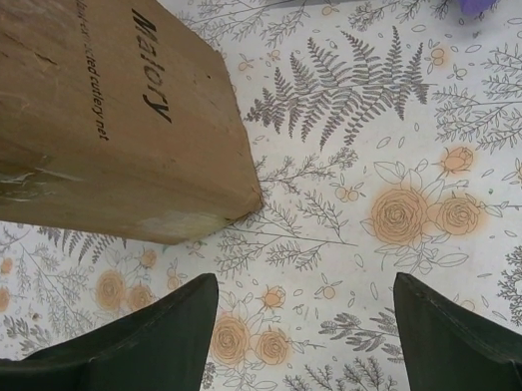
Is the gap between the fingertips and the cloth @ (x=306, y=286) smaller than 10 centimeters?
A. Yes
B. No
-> B.
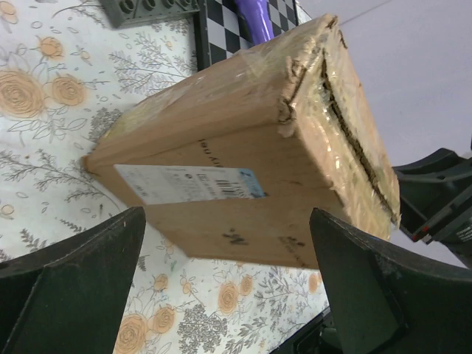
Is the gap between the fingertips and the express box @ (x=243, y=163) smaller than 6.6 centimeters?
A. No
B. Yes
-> B.
